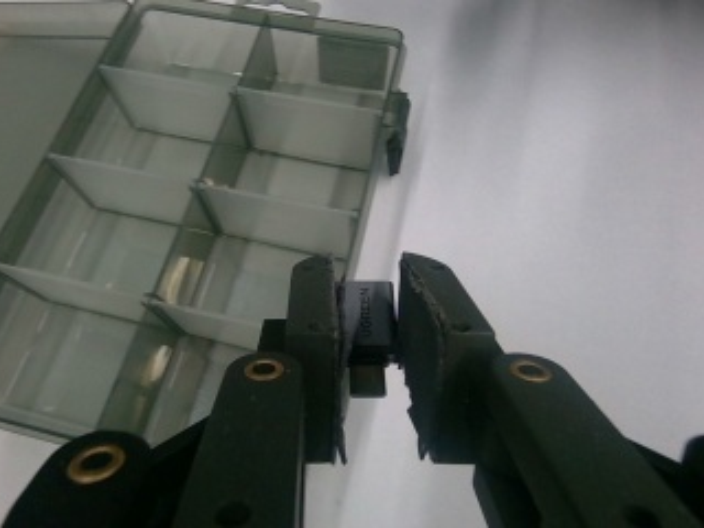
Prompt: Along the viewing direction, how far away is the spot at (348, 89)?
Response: 24.1 centimeters

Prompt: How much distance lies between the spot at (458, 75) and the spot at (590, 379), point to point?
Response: 16.6 centimeters

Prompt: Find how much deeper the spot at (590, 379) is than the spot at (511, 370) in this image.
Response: 12.9 centimeters

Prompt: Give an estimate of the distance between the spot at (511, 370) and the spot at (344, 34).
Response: 19.5 centimeters

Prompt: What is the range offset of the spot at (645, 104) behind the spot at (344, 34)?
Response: 3.5 centimeters

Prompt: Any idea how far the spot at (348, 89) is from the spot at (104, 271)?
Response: 14.7 centimeters

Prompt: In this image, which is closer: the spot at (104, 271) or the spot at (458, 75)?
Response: The spot at (104, 271)

